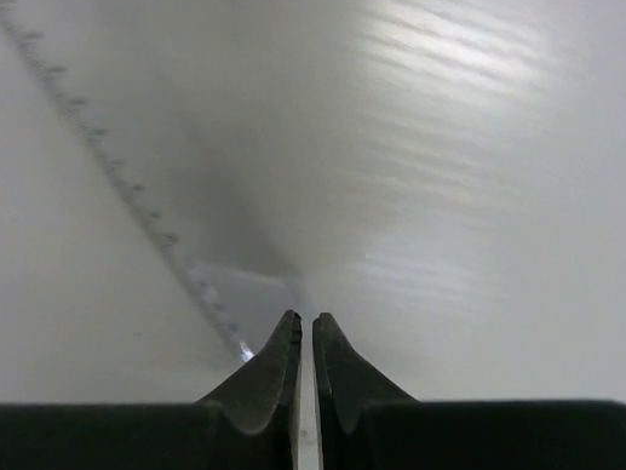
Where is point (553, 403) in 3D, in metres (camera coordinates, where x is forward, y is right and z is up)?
(0.034, 0.018, -0.012)

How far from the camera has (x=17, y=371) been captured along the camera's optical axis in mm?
182

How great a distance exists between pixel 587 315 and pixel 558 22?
0.338 feet

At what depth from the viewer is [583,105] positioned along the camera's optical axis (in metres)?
0.141

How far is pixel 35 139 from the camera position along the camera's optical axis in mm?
144

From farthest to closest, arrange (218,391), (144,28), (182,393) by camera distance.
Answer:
(182,393) > (144,28) > (218,391)

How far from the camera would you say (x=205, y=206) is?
0.154 metres

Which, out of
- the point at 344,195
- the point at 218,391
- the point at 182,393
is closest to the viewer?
the point at 218,391

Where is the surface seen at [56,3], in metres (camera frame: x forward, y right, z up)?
(0.129, -0.069, 0.063)

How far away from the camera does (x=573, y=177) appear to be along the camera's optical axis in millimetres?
150

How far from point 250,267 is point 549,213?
101 millimetres

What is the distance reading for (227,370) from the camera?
182mm

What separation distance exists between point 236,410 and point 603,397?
7.29 inches

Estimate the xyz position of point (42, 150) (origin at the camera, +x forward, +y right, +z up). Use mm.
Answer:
(146, -83, 26)

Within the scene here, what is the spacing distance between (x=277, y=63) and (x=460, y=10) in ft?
0.171

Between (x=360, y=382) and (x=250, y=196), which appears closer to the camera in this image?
(x=360, y=382)

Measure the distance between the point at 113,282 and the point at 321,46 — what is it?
0.344ft

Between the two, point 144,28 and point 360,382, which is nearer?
point 360,382

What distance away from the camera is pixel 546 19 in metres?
0.131

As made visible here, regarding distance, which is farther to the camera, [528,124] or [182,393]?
[182,393]

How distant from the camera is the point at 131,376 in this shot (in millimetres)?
183

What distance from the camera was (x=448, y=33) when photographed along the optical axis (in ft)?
0.435

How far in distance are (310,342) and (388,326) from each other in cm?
6.8
